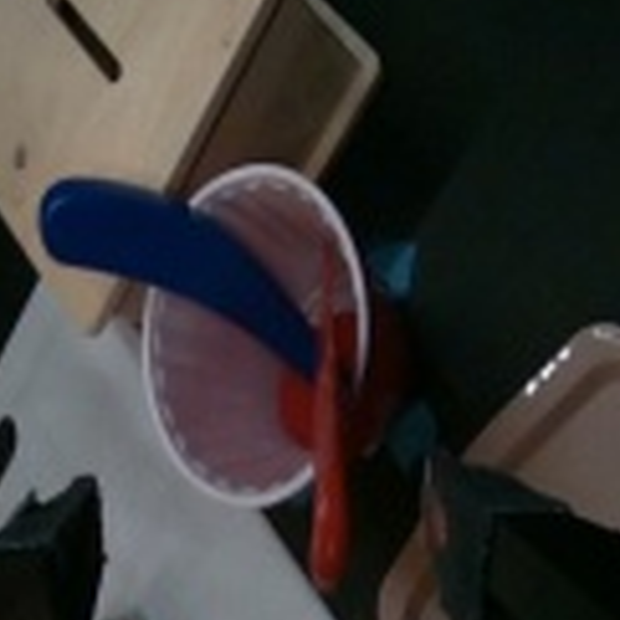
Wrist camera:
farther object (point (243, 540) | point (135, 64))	Point (243, 540).
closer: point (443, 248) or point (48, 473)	Point (443, 248).
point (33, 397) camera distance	48.5 cm.
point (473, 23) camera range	39.8 cm.
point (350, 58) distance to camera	40.2 cm.
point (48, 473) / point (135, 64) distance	21.8 cm.
